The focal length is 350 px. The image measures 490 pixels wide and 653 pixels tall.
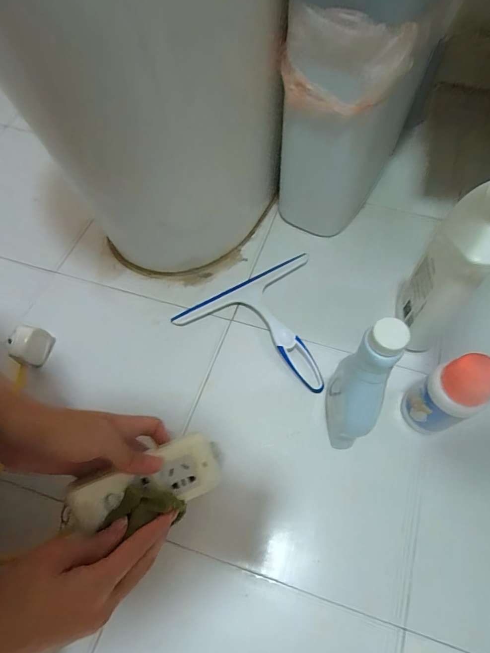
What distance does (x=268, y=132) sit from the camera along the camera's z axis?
1.932 ft

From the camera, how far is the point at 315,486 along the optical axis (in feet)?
1.29

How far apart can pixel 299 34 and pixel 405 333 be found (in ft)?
1.17

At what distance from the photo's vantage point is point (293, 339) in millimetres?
483

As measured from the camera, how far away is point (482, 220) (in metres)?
0.34

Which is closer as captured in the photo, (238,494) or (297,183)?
(238,494)

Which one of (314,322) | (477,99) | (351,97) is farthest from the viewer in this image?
(477,99)

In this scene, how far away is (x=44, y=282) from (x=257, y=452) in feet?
1.45

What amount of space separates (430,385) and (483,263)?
0.434 ft

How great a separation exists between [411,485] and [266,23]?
0.58 metres

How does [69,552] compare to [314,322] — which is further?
[314,322]

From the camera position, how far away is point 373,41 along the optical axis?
0.38m

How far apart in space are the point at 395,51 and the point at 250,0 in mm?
173

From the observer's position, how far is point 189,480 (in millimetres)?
320

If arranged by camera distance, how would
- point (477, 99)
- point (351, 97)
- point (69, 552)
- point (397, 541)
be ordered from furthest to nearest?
point (477, 99)
point (351, 97)
point (397, 541)
point (69, 552)

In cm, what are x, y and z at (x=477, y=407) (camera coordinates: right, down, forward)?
(24.2, 9.0, 34.1)

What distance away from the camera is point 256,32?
47.3 cm

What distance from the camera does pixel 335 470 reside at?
1.319 ft

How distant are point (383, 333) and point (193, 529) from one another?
30.3 cm

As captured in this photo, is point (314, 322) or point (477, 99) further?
point (477, 99)

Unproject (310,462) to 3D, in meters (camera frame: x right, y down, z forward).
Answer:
(0.081, 0.176, 0.409)

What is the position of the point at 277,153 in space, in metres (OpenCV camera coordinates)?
(0.056, -0.273, 0.617)

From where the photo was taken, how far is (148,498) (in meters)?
0.29
